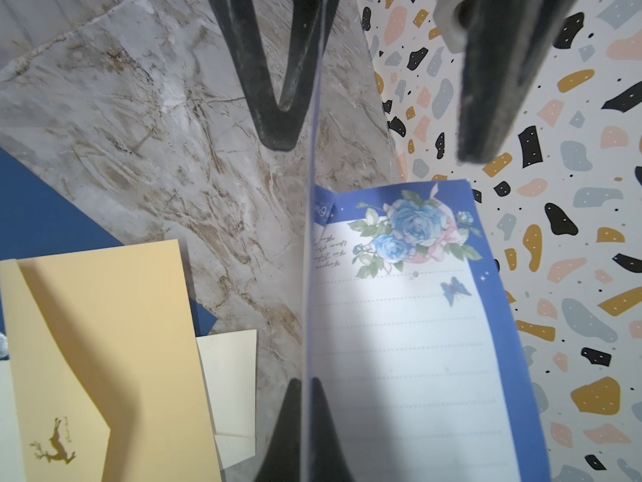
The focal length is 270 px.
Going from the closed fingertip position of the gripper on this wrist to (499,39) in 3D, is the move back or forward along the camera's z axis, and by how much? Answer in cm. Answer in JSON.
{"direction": "back", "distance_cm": 4.3}

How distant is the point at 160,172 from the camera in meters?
0.259

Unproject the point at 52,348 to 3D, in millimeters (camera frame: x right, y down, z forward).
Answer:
(-168, 63, 160)

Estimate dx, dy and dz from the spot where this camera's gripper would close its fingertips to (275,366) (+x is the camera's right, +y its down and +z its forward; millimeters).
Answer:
(-45, 77, 196)

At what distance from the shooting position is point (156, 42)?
28.5 cm

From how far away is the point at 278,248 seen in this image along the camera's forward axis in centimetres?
32.8

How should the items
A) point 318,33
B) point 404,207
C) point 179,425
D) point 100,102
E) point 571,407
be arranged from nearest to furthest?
point 318,33, point 404,207, point 179,425, point 100,102, point 571,407

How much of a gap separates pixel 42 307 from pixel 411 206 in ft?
0.800

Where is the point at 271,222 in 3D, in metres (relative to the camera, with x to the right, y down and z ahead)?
(-0.062, -0.022, 0.329)

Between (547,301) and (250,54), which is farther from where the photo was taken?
(547,301)

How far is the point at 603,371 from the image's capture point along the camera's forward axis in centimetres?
39.4

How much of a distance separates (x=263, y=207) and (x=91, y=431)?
0.235 meters

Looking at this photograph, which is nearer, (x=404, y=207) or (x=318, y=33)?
(x=318, y=33)

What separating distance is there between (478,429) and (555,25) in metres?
0.123

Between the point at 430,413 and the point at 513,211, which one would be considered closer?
the point at 430,413

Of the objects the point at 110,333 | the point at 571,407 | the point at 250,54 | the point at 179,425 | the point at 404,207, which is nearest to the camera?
the point at 250,54

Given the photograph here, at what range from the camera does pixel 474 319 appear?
0.419 feet

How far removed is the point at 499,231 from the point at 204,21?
52.2 cm

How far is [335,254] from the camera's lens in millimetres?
148

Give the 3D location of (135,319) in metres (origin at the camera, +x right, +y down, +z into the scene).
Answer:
(-0.148, 0.058, 0.207)

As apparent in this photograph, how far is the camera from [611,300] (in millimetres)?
381

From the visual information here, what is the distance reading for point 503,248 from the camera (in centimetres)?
46.4

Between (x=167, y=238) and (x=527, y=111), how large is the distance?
0.518m

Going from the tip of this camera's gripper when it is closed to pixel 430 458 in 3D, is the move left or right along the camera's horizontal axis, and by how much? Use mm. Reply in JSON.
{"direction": "right", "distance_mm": 46}

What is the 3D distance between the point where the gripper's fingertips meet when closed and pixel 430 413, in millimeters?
53

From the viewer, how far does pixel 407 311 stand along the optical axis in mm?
132

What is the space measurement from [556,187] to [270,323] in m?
0.439
